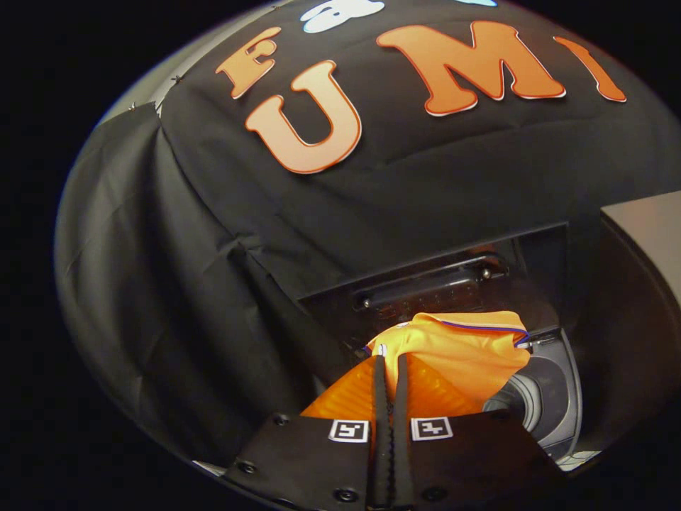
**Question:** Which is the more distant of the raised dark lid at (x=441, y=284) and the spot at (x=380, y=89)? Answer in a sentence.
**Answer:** I think the spot at (x=380, y=89).

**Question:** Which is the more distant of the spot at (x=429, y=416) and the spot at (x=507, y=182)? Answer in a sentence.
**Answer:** I think the spot at (x=507, y=182).

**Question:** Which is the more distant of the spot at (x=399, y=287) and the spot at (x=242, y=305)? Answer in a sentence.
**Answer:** I think the spot at (x=242, y=305).

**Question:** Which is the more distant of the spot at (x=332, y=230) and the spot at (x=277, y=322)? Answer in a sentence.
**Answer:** I think the spot at (x=277, y=322).

